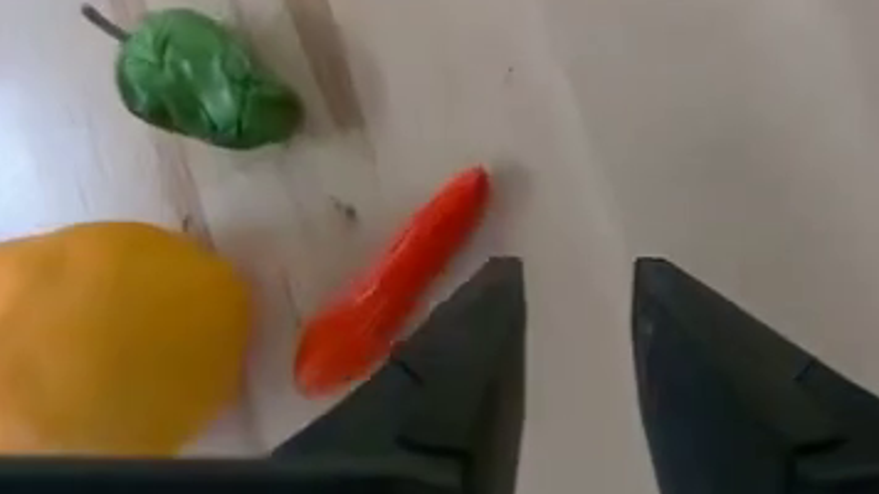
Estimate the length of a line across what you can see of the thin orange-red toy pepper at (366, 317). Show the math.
Real size ≈ 5.5 cm
Edge pixels: (299, 385), (489, 195)
Size in the image = √((489 - 299)² + (385 - 195)²) = 269 px
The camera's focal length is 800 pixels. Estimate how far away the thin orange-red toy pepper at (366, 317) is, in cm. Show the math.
Distance = focal length · real size / size in the image = 800 · 5.5 / 269 = 16.4 cm
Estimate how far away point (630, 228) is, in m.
0.149
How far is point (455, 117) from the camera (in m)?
0.160
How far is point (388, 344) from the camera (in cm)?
16.0
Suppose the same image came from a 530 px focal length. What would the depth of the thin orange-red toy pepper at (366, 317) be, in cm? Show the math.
Distance = focal length · real size / size in the image = 530 · 5.5 / 269 = 10.8 cm
